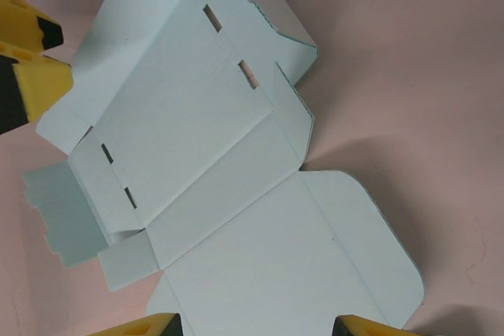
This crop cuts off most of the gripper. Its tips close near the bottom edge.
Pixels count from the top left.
Horizontal alignment with the paper box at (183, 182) requires moving which way, left or right? Tell me briefly.
Left, I think.

How far is it, along the gripper's heading, from the fingertips to the paper box (inches)? Tell me briefly.
Around 6.4 inches to go.

